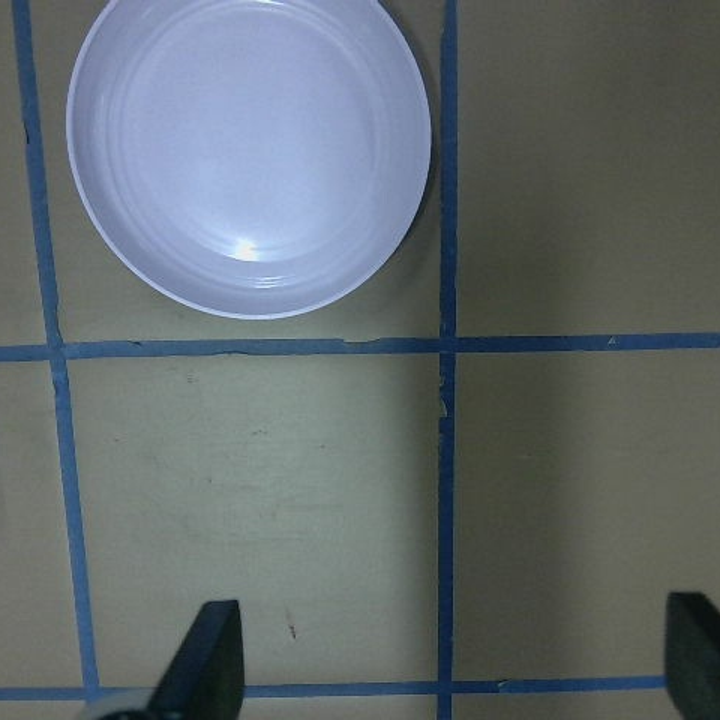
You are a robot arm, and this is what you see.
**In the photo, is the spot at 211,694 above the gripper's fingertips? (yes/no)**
no

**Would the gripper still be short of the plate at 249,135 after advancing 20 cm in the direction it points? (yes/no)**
yes

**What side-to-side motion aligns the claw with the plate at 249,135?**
9.9 cm left

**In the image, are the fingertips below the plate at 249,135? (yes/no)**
yes

